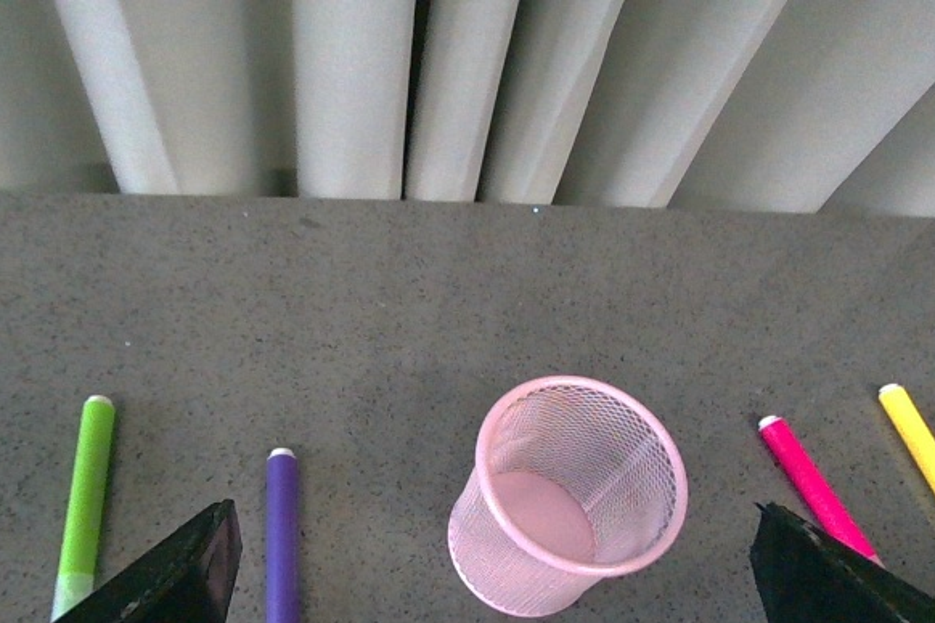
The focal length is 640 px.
Prompt: how much do we shift the wrist sideways to center the fingers on the pink pen at (775, 429)
Response: It comes to 0.207 m right.

Prompt: In this image, is the purple pen at (281, 466) less than 0.1 m from the tips of the fingers?
Response: No

Prompt: Is the pink pen at (775, 429) still farther away than 0.2 m along the line the tool tip is pointing?
Response: Yes

